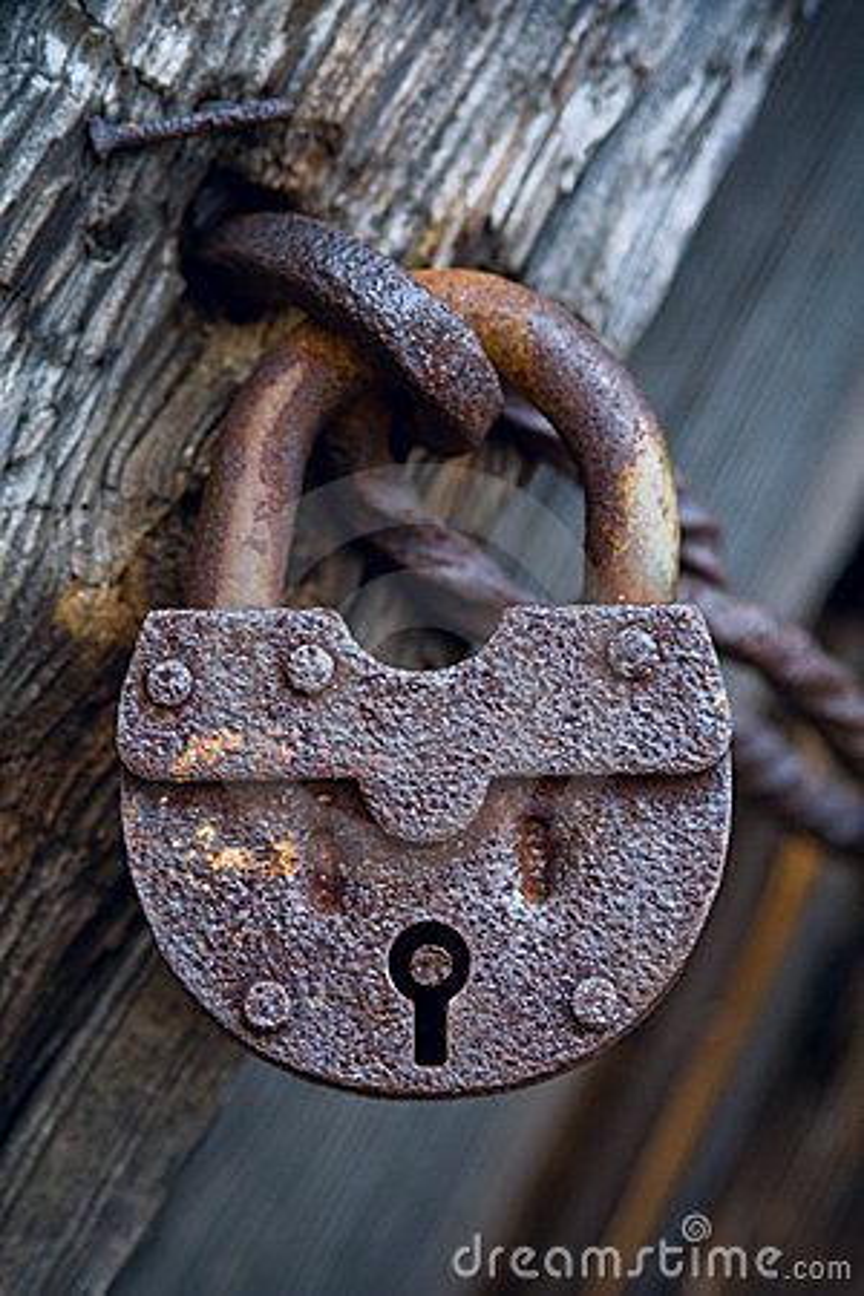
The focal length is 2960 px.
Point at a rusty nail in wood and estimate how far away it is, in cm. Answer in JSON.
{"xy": [185, 125], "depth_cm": 40.7}
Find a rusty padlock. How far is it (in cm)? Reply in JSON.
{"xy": [430, 784], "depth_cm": 37.9}
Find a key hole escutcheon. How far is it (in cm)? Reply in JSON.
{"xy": [430, 980], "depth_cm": 37.8}
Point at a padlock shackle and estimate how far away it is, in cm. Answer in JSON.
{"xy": [528, 367], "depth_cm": 40.6}
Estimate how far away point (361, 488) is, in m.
0.429
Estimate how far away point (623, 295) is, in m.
0.474
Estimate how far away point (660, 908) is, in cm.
38.1
